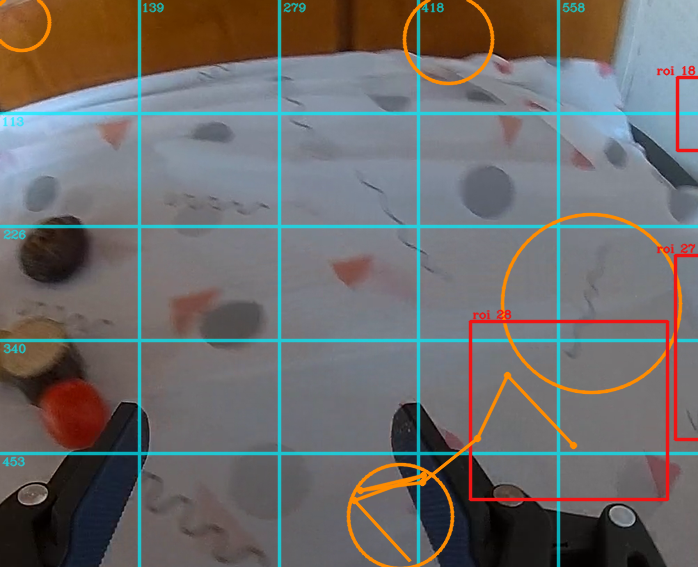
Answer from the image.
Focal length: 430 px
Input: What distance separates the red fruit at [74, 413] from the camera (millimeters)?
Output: 134 mm
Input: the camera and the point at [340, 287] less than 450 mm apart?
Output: yes
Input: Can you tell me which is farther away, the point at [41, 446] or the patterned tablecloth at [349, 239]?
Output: the patterned tablecloth at [349, 239]
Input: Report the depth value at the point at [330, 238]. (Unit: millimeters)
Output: 237 mm
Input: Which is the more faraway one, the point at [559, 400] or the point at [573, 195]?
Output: the point at [573, 195]
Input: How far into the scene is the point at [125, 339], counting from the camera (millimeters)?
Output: 182 mm
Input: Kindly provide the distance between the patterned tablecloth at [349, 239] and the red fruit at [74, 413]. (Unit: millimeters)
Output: 165 mm
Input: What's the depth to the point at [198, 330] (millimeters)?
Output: 188 mm
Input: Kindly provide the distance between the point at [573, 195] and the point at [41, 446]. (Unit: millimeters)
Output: 293 mm
